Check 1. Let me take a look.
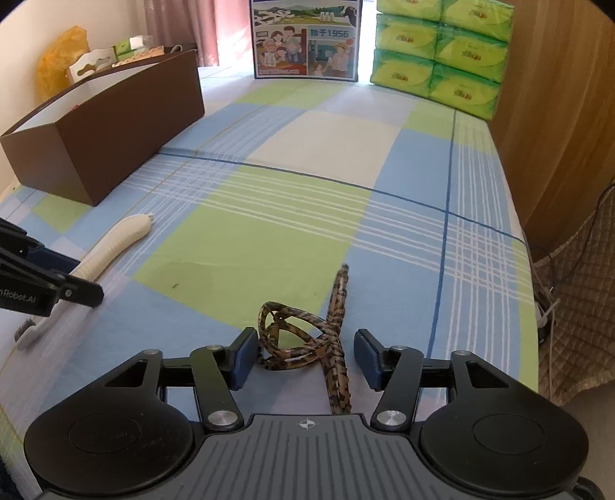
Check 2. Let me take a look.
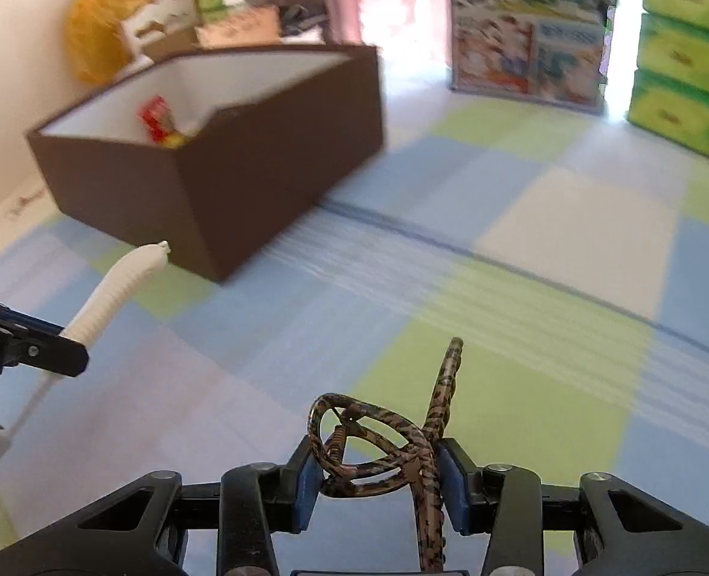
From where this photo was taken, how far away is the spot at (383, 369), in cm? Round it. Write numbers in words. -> twenty-six centimetres
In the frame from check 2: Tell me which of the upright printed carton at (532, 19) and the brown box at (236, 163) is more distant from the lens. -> the upright printed carton
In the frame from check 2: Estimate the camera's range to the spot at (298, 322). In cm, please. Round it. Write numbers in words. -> thirty centimetres
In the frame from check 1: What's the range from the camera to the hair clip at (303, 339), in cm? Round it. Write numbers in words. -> fourteen centimetres
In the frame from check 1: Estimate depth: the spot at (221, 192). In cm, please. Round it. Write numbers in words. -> twenty-seven centimetres
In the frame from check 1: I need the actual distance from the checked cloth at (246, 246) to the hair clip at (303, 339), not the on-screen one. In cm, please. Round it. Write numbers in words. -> eleven centimetres
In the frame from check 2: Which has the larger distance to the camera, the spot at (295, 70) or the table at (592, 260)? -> the spot at (295, 70)
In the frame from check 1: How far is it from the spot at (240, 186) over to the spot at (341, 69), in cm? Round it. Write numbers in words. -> forty-two centimetres
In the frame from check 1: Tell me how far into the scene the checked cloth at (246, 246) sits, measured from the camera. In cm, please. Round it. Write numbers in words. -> twenty-two centimetres
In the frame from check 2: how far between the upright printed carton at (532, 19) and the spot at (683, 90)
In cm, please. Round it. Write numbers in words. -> twenty-one centimetres
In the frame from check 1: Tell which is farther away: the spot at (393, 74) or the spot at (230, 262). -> the spot at (393, 74)
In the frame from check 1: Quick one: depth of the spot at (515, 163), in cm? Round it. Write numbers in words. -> fifty-five centimetres
